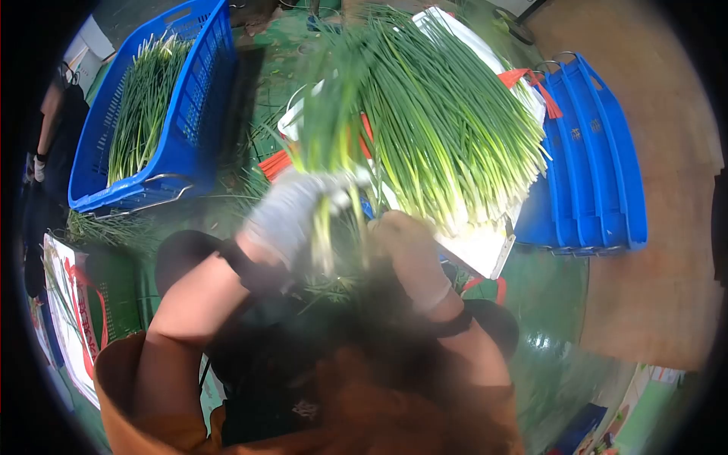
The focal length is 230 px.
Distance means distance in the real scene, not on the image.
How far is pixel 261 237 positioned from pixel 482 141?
372 mm

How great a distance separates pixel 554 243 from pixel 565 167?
0.23m

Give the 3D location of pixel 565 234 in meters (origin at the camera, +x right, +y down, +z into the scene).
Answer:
(0.536, 0.017, 0.502)

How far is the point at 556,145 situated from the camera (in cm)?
52.3

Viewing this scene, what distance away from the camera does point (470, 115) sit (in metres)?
0.36

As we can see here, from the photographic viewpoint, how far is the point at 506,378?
24.0 cm

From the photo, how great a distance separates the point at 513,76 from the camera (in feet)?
1.53

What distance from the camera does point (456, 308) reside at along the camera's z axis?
0.25 metres

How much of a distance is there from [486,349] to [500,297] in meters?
0.67

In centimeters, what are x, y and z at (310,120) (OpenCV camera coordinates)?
(-7.9, -12.8, 24.5)

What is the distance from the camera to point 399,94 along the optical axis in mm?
343

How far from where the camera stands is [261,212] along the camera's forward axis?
0.20 metres

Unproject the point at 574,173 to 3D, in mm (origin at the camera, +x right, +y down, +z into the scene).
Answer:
(554, -154, 465)

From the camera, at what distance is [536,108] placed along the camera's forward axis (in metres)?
0.49

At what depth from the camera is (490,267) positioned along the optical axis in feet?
1.23

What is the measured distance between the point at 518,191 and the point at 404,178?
0.22 metres

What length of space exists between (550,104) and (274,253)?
30.45 inches
